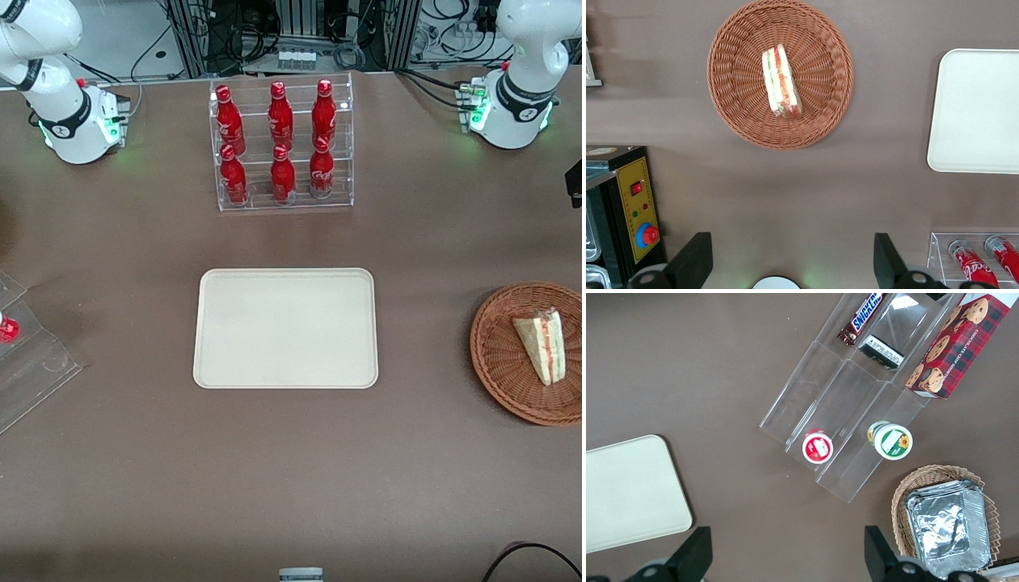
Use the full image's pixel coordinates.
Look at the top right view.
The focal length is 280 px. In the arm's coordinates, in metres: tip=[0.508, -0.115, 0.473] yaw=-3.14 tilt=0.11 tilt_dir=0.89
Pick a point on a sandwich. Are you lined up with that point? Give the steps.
Sandwich: pixel (782, 81)
Where the gripper would land: (822, 122)
Offset right in the image ≈ -0.072 m
Offset up in the image ≈ 0.085 m
Image right, in the arm's axes = (cos(yaw), sin(yaw)) = (cos(-3.14), sin(-3.14)) = (-1.000, -0.002)
Image up, in the arm's axes = (-sin(yaw), cos(yaw)) = (0.002, -1.000)
Move = offset right · image right + offset up · image up = -0.072 · (-1.000, -0.002) + 0.085 · (0.002, -1.000) = (0.072, -0.085) m
Goal = tip + move = (0.508, -0.115) + (0.072, -0.085) = (0.580, -0.200) m
Distance to move = √(0.072² + (-0.085)²) = 0.111 m
Lined up (within 0.02 m)? 0.111 ≥ 0.02, so no
